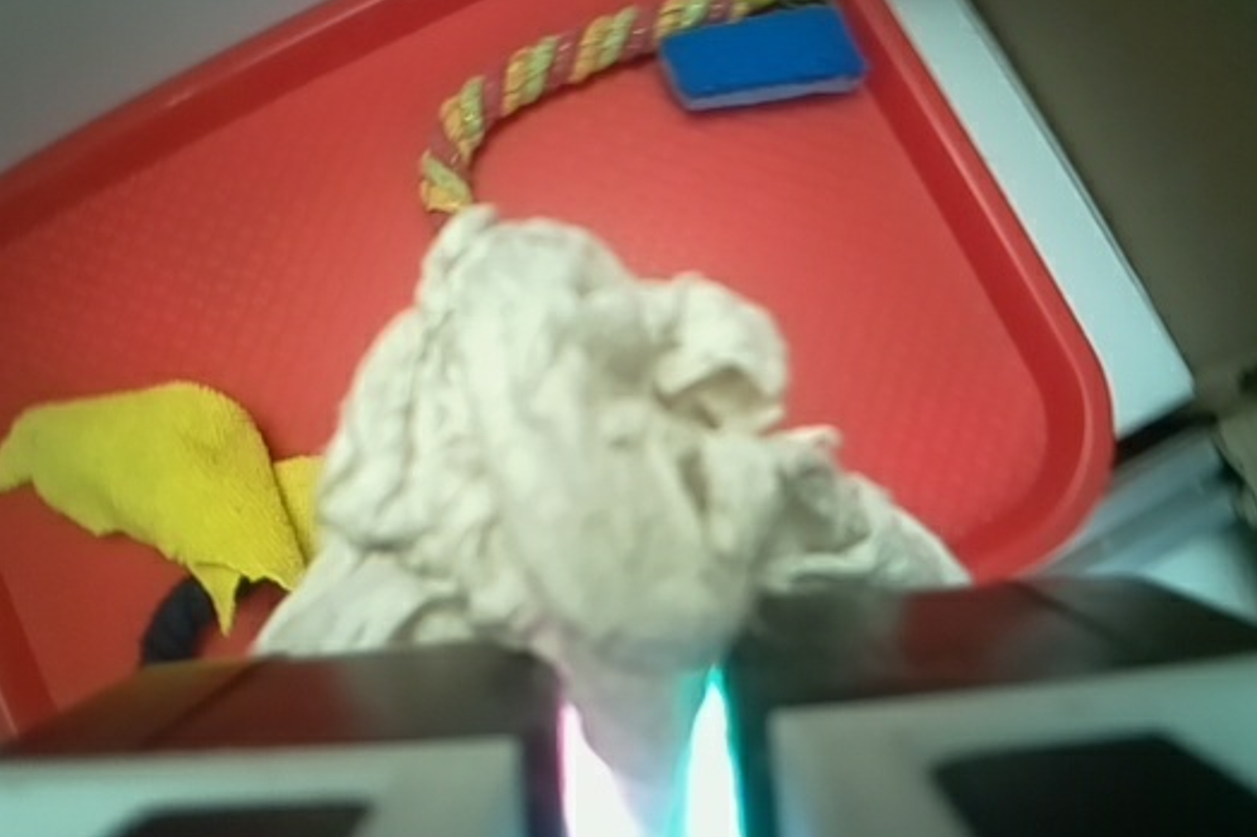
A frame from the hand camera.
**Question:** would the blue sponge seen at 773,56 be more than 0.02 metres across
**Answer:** yes

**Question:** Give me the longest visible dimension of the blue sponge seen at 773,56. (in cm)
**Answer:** 7

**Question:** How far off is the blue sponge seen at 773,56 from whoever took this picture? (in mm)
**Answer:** 286

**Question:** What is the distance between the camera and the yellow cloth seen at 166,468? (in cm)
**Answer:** 26

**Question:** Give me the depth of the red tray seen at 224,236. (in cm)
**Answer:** 30

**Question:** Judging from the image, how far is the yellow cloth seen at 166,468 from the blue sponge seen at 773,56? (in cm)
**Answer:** 26

